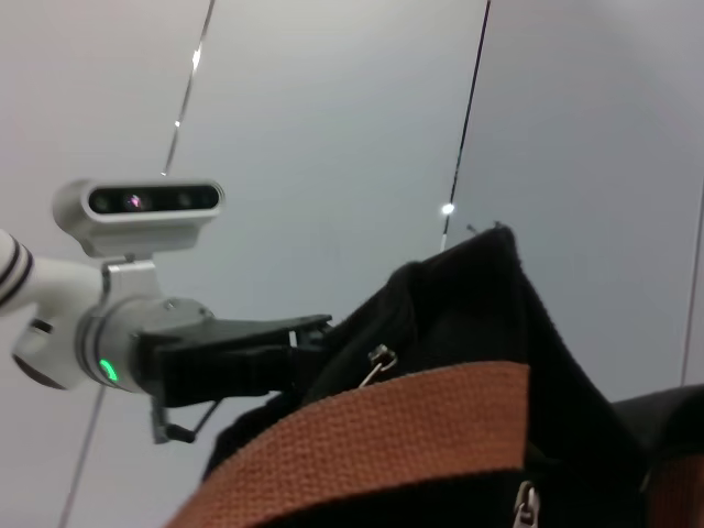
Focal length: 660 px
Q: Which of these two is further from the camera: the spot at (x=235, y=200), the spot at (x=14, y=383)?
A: The spot at (x=235, y=200).
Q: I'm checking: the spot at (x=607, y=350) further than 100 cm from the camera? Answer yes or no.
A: No.
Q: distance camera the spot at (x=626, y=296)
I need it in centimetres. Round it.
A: 70 cm.
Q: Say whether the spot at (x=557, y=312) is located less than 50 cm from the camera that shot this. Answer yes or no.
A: No.
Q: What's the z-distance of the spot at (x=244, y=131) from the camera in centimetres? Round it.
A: 88 cm.
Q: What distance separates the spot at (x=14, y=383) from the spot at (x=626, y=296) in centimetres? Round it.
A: 65 cm.
